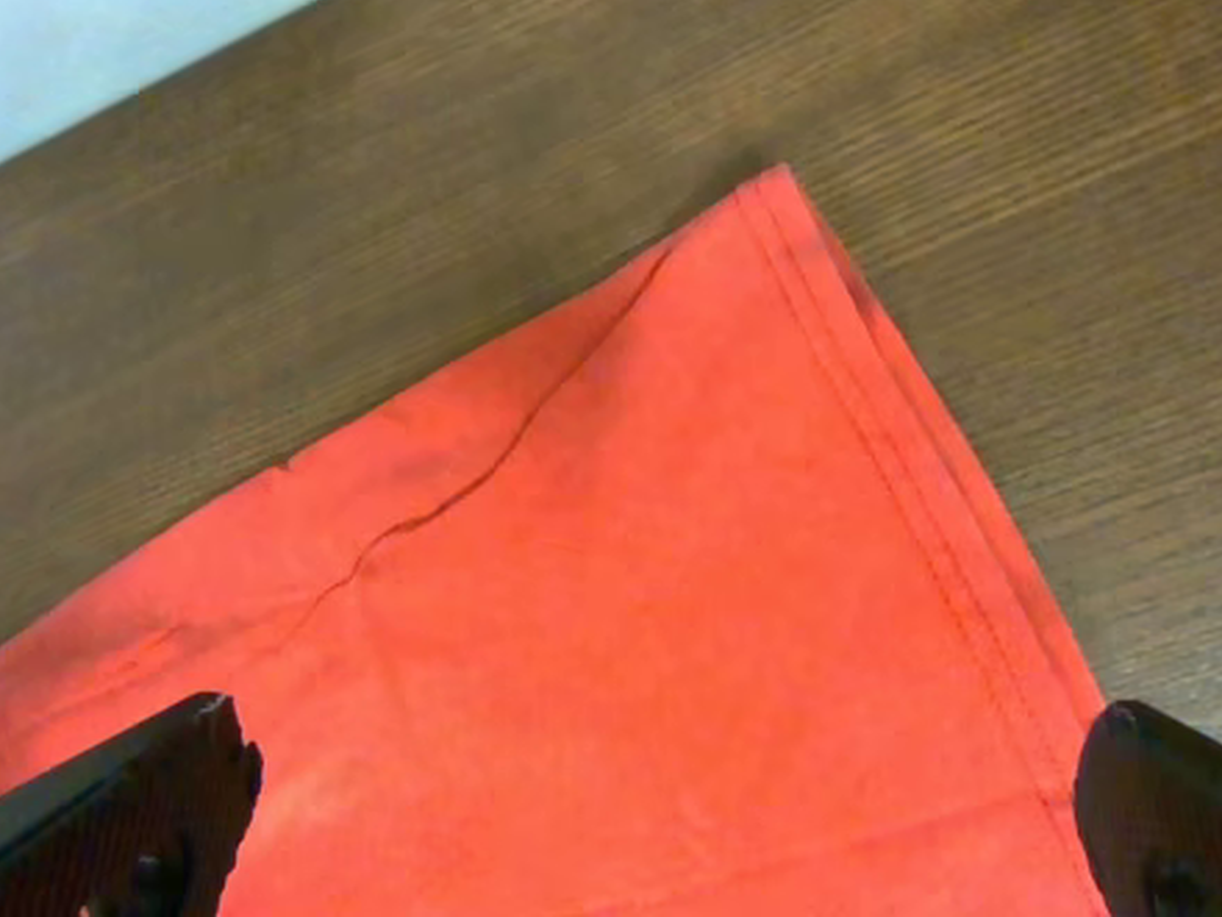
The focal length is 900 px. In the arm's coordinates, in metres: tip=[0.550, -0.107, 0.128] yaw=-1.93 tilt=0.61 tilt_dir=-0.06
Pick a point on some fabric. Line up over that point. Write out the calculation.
Fabric: pixel (626, 629)
Where the gripper would land: (774, 637)
Offset right in the picture ≈ -0.038 m
Offset up in the picture ≈ 0.002 m
Picture right, in the arm's axes = (cos(yaw), sin(yaw)) = (cos(-1.93), sin(-1.93)) = (-0.352, -0.936)
Picture up, in the arm's axes = (-sin(yaw), cos(yaw)) = (0.936, -0.352)
Move = offset right · picture right + offset up · picture up = -0.038 · (-0.352, -0.936) + 0.002 · (0.936, -0.352) = (0.015, 0.035) m
New position = tip + move = (0.550, -0.107) + (0.015, 0.035) = (0.565, -0.072) m
Length of the move = √(0.015² + 0.035²) = 0.038 m
Lined up already (within 0.02 m)? 0.038 ≥ 0.02, so no
